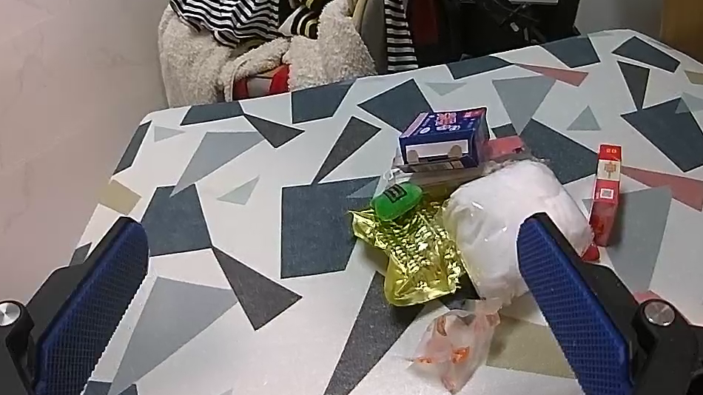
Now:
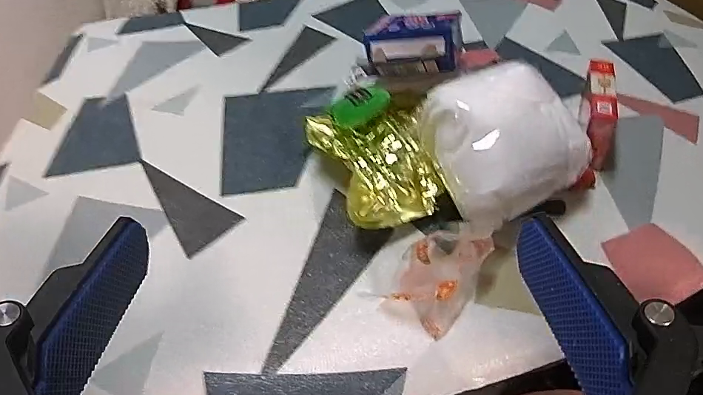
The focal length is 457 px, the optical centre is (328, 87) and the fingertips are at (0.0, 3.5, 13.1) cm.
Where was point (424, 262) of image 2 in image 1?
[442, 334]
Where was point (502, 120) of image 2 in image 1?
[510, 215]
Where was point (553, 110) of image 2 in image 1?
[557, 202]
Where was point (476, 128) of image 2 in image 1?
[489, 223]
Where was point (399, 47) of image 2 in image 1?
[429, 149]
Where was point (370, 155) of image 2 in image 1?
[405, 243]
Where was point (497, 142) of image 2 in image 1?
[506, 234]
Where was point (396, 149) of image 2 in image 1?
[426, 237]
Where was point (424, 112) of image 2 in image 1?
[447, 211]
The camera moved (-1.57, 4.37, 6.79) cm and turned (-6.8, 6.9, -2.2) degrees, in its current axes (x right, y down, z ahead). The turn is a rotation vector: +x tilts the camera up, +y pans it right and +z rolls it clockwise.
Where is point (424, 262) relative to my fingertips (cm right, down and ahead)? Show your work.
Match in image 1: (442, 334)
Lens distortion: too large to triangulate
Estimated depth ≈ 28.0 cm
Right of the camera ≈ 6.4 cm
Down from the camera ≈ 11.5 cm
Offset = (right, down, depth) - fingertips = (6.4, 11.5, 28.0) - (0.0, 3.5, 13.1) = (6.4, 8.0, 14.9) cm
Between the fingers? no
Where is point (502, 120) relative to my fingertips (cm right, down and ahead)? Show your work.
Match in image 1: (510, 215)
Lens distortion: too large to triangulate
Estimated depth ≈ 28.2 cm
Right of the camera ≈ 11.3 cm
Down from the camera ≈ 2.2 cm
Offset = (right, down, depth) - fingertips = (11.3, 2.2, 28.2) - (0.0, 3.5, 13.1) = (11.3, -1.3, 15.1) cm
Between the fingers? no
